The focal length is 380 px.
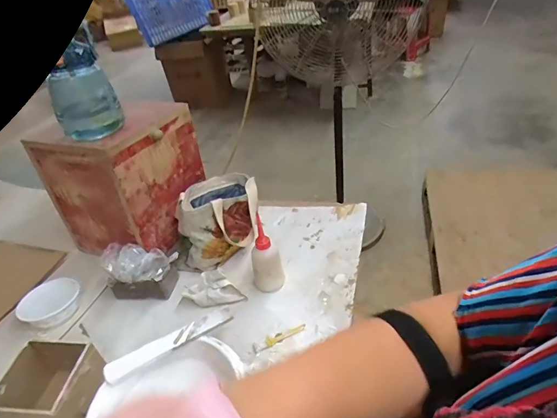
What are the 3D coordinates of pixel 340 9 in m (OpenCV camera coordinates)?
(0.184, -0.595, 1.133)

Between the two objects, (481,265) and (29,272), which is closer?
(29,272)

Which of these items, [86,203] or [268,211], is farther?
[268,211]

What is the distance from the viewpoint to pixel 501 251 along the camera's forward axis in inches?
62.03

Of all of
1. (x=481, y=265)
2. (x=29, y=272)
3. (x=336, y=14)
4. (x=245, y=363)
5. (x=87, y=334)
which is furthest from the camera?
(x=481, y=265)

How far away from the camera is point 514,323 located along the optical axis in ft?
0.75

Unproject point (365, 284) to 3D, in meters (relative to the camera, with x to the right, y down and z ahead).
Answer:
(0.420, 0.367, 1.826)

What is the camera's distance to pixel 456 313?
286 millimetres

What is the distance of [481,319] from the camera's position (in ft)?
0.84

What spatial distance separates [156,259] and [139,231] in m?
0.07

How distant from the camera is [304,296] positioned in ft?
2.55

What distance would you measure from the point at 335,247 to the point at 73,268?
61.9 centimetres

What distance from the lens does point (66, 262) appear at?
0.91 metres

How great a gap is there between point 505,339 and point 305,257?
2.054 feet

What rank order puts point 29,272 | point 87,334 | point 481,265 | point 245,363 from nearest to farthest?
point 245,363, point 87,334, point 29,272, point 481,265

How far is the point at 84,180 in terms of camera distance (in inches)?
30.64

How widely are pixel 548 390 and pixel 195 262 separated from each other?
2.407ft

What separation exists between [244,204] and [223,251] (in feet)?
0.38

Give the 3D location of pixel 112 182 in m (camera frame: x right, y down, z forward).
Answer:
(-0.320, -0.052, 0.738)

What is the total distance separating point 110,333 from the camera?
75.2cm

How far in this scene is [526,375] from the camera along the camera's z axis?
0.18 metres

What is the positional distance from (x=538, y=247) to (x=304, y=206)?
3.984ft

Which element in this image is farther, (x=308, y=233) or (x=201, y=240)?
(x=308, y=233)
